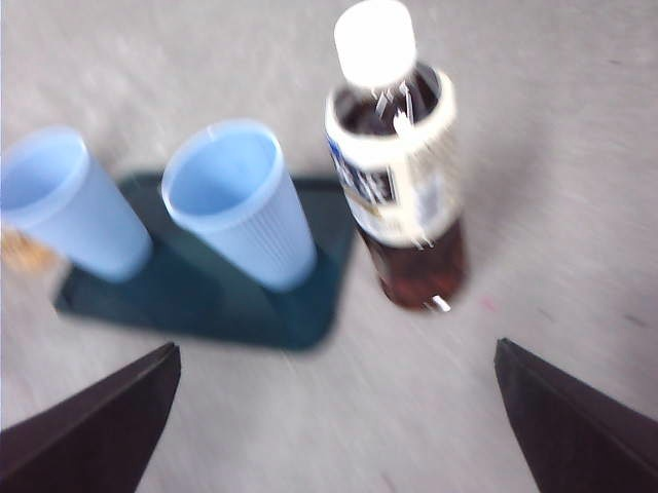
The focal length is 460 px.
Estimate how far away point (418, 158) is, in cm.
20.7
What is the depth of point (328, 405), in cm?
31.4
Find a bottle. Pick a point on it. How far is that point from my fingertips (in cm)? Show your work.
Where the fingertips would meet: pixel (340, 356), depth ~ 12.3 cm
Bottle: pixel (389, 120), depth ~ 20.3 cm
Forward = object depth - fingertip depth = 20.3 - 12.3 = 8.0 cm
Right of the fingertips ~ 2.2 cm
Down from the fingertips ~ -8.4 cm
Total distance = sqrt(forward**2 + right**2 + down**2) = sqrt(8.0**2 + 2.2**2 + (-8.4)**2) = 11.8 cm
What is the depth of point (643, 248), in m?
0.317
